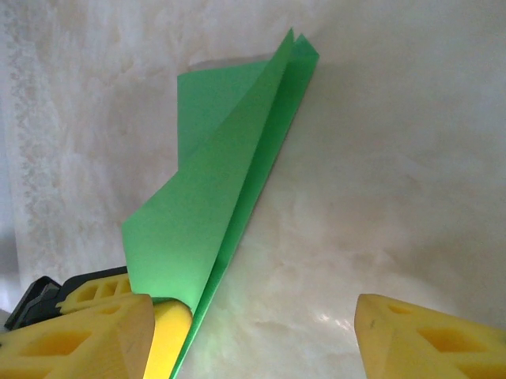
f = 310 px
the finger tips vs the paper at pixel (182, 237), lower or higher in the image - lower
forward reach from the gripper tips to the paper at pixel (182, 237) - 0.041 meters
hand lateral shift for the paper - 0.030 meters to the left
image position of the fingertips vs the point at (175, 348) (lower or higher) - higher
